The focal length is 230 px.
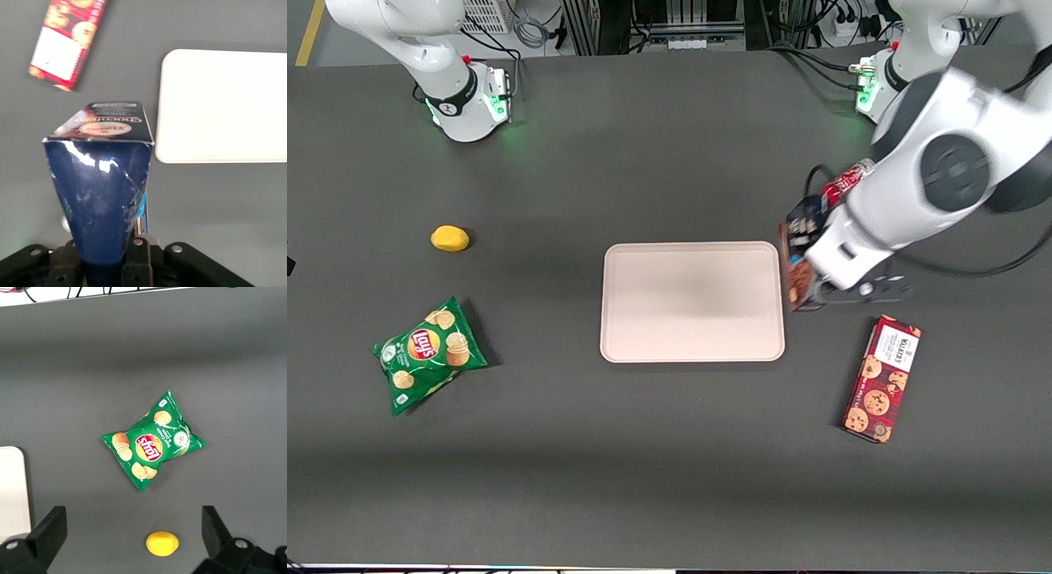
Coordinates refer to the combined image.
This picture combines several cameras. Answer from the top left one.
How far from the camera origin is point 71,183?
0.271 ft

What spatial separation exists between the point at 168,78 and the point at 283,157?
32.7 cm

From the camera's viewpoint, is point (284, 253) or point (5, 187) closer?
point (5, 187)

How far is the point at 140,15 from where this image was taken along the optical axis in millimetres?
395

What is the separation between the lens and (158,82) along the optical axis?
443 mm

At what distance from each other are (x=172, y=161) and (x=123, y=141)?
0.437 metres

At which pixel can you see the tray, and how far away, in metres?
(235, 107), 0.482 metres

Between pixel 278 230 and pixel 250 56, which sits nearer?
pixel 250 56

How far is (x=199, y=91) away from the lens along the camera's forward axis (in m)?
0.458

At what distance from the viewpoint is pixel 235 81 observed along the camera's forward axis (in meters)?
0.459

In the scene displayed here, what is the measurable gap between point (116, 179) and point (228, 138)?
468 mm

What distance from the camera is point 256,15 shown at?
419 mm

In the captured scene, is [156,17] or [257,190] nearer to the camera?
[156,17]

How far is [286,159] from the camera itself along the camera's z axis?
54.9 centimetres

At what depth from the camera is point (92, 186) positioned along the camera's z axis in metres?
0.083

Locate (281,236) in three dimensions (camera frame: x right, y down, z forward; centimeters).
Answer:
(36.8, 24.9, 64.3)

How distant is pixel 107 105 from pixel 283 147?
1.672 ft

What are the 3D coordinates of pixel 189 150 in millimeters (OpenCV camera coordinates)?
(98, 15, 507)
